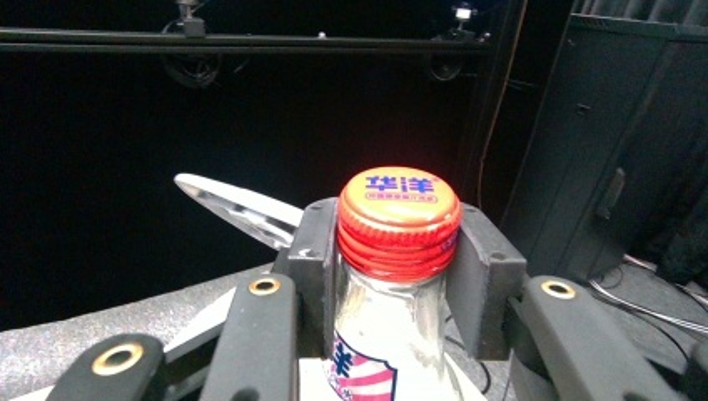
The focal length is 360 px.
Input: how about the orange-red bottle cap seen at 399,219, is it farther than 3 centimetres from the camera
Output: yes
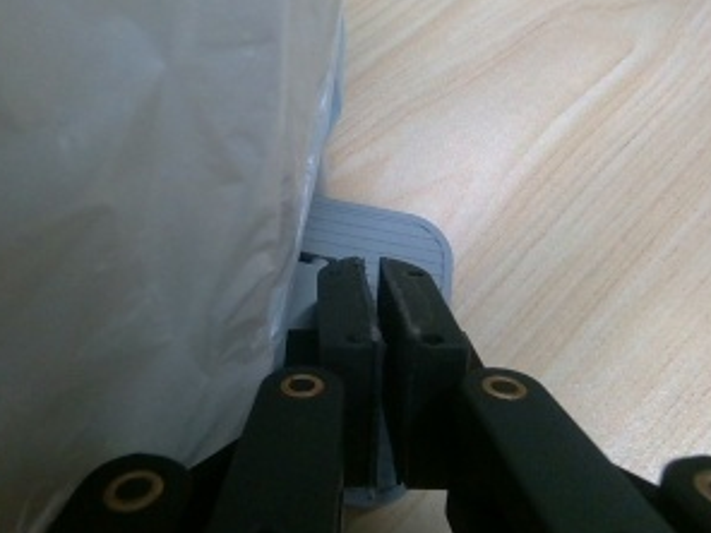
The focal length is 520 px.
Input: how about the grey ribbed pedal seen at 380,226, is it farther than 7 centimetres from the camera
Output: yes
